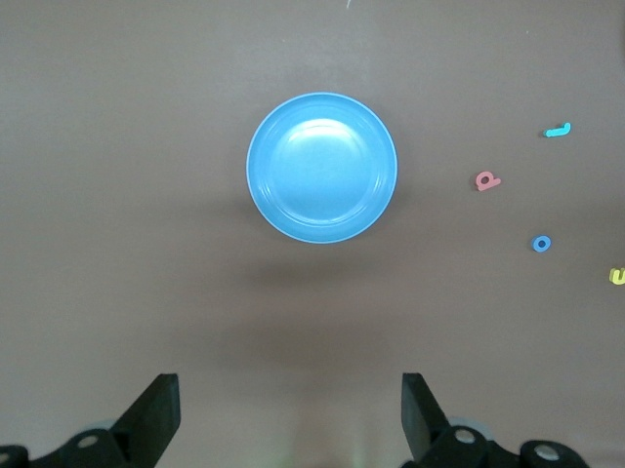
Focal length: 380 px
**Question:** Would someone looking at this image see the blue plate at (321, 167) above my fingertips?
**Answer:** Yes

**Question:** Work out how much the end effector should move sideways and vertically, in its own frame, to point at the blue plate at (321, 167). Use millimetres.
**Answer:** Right 18 millimetres, then up 127 millimetres

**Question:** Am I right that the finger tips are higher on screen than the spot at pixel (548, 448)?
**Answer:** Yes

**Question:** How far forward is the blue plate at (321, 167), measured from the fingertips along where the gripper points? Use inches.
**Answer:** 14.2 inches

